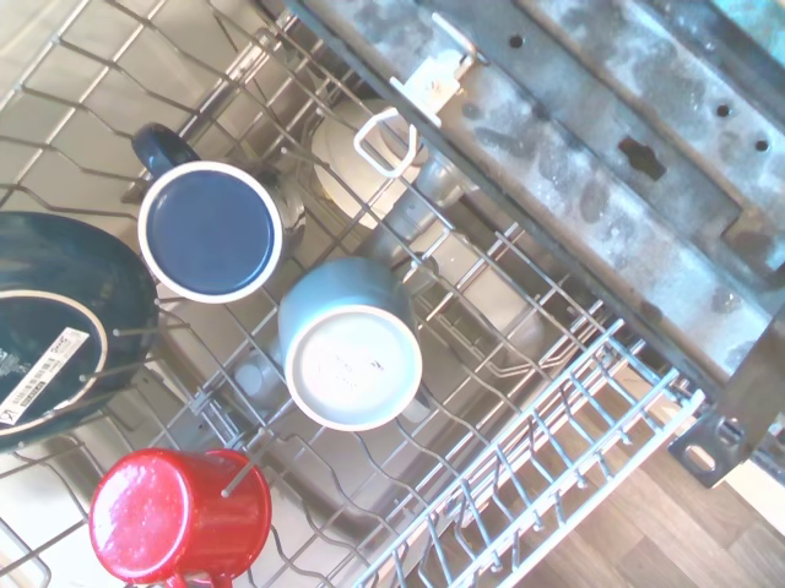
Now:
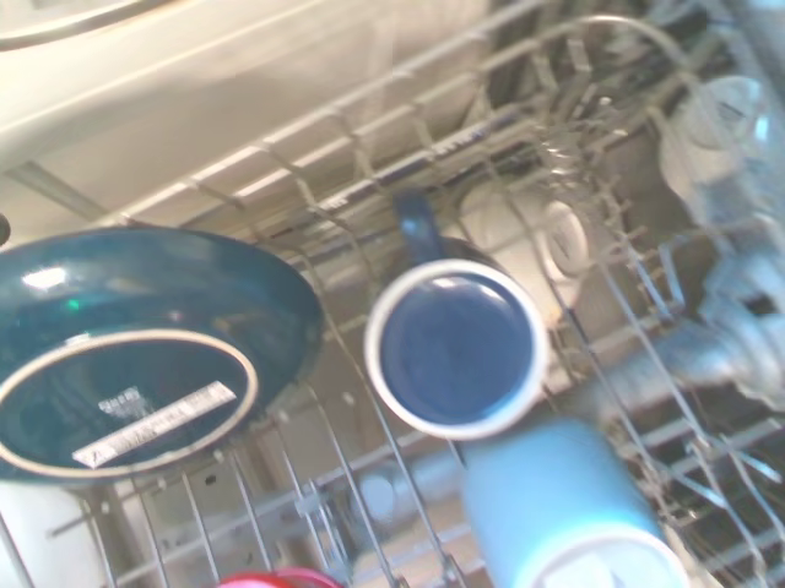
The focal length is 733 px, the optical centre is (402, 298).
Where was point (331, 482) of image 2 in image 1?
[212, 381]
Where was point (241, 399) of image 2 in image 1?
[96, 336]
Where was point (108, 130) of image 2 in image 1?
out of view
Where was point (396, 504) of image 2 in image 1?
[264, 380]
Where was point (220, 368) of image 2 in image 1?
[59, 315]
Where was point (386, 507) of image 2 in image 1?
[258, 386]
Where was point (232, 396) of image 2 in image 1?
[86, 335]
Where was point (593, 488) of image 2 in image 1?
[334, 296]
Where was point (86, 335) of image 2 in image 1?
out of view
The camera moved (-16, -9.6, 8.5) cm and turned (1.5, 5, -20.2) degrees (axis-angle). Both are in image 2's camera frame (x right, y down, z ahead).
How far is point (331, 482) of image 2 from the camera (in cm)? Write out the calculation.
Same point in image 1: (212, 381)
Lens distortion: small
Corrected for the turn = (212, 381) rotated by (-1.5, -5, 20.2) degrees = (122, 318)
Disparity in x = 122 - 331 = -209 px
Pixels from centre = 122 - 402 = -280 px
Depth = (focal length × move right - pixels from centre × move ahead) / disparity = (733 × (-16) - (-280) × 8.5) / (-209) = (-11728 - (-2380)) / (-209) = -9348 / (-209) = 44.7 cm
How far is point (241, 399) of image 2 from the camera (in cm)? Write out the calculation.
Same point in image 1: (96, 336)
Lens distortion: small
Corrected for the turn = (96, 336) rotated by (-1.5, -5, 20.2) degrees = (22, 233)
Disparity in x = 22 - 241 = -219 px
Pixels from centre = 22 - 402 = -380 px
Depth = (focal length × move right - pixels from centre × move ahead) / disparity = (733 × (-16) - (-380) × 8.5) / (-219) = (-11728 - (-3230)) / (-219) = -8498 / (-219) = 38.8 cm
